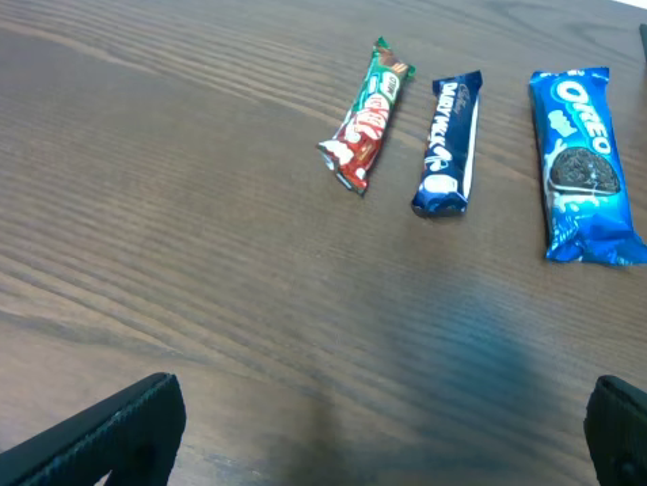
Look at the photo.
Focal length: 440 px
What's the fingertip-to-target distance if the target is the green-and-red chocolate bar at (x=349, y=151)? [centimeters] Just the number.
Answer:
19.2
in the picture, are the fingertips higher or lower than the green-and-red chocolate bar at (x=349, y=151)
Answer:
lower
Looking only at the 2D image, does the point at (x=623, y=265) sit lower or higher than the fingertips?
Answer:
higher
